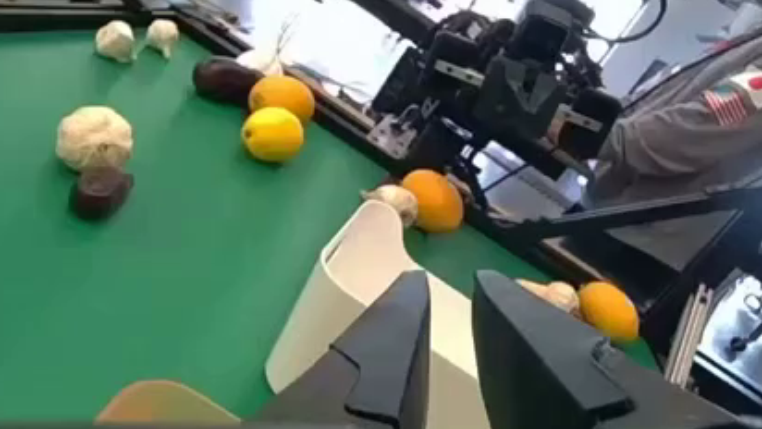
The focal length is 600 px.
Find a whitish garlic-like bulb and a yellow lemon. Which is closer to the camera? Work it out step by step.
Whitish garlic-like bulb: at (95, 134), depth ≈ 37.3 cm
Yellow lemon: at (270, 134), depth ≈ 54.8 cm
Comparison: 37.3 < 54.8
Closer: whitish garlic-like bulb
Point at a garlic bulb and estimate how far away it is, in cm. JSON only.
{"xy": [163, 30], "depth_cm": 63.3}
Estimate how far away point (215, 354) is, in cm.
32.2
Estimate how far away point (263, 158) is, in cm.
55.5
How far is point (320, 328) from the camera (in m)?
0.297
